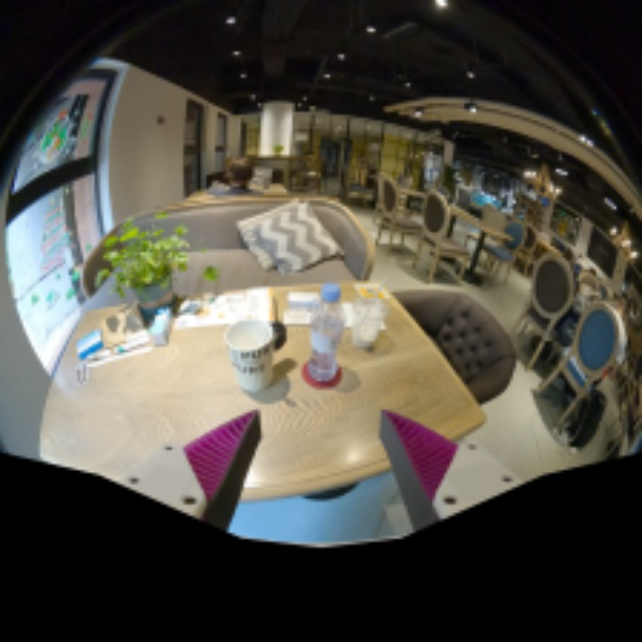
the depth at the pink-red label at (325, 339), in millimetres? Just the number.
442
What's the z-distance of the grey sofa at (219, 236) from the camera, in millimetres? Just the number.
1483
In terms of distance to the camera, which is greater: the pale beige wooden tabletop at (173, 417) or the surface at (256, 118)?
surface at (256, 118)
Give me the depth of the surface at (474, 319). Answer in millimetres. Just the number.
925
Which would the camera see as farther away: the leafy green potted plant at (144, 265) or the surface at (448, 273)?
surface at (448, 273)
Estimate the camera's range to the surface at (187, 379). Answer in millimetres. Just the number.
488
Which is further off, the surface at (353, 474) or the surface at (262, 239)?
surface at (262, 239)
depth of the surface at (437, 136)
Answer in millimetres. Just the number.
4584
